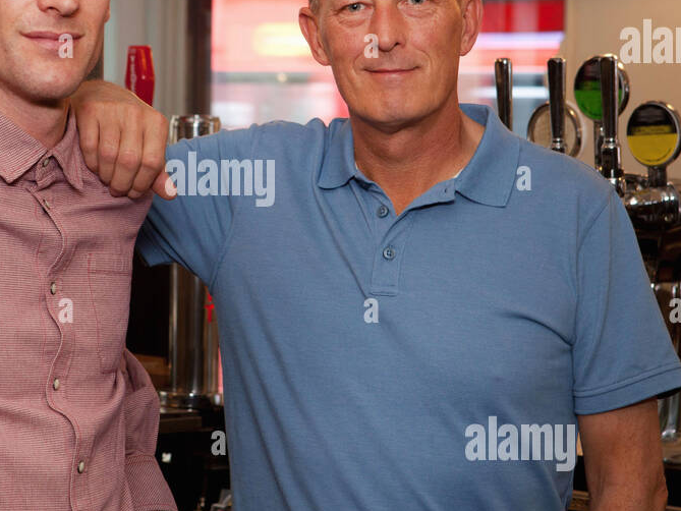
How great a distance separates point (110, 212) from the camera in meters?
1.43

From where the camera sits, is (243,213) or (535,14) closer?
(243,213)

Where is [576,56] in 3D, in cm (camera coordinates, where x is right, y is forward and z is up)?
(93, 537, 79)

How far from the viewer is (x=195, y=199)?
1.64m

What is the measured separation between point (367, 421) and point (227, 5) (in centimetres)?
572

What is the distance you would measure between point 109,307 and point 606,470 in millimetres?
615

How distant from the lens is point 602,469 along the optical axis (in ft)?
5.22

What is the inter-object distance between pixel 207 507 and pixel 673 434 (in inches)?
30.1

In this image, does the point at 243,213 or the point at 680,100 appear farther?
the point at 680,100

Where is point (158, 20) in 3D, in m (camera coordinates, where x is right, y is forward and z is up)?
(-0.95, 6.91, 1.23)

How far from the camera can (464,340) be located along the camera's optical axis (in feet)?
4.95

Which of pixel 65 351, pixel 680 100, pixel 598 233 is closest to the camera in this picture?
pixel 65 351

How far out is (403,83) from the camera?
153 cm

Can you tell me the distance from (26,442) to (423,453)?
1.50 ft

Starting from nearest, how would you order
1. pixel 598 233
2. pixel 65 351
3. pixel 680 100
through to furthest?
1. pixel 65 351
2. pixel 598 233
3. pixel 680 100

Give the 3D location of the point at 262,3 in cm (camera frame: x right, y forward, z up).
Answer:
(-41, 692, 132)

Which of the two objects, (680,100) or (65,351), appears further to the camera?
(680,100)

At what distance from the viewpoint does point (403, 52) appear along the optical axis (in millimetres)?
1531

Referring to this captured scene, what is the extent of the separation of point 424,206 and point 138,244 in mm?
377

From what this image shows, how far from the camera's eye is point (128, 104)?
147 centimetres

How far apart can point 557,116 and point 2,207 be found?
124 cm

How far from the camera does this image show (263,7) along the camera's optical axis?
692 cm

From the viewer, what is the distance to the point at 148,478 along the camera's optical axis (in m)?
1.58
